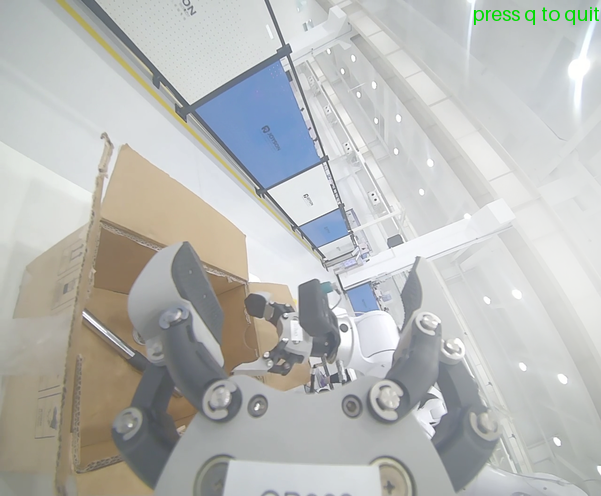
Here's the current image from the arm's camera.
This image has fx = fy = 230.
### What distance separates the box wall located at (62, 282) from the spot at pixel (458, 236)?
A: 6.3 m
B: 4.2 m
A

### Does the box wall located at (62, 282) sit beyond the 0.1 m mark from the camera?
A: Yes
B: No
A

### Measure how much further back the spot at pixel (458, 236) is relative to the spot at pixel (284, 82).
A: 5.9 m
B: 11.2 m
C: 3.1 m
C

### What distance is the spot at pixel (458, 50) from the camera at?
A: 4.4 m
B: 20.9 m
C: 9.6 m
A

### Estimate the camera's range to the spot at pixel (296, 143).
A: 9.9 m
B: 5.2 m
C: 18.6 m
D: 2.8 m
D

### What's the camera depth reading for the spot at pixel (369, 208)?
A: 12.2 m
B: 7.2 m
B

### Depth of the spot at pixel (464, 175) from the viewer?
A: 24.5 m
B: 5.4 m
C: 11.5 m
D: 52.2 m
B

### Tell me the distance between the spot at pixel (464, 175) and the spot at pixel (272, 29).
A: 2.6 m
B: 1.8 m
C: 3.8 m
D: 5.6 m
D

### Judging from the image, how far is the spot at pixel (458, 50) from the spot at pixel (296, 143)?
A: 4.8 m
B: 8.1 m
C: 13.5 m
A

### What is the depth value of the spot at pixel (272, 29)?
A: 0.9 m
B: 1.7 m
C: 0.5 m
B

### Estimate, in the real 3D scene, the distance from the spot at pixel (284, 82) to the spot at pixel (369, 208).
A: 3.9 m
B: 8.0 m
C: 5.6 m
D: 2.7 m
C

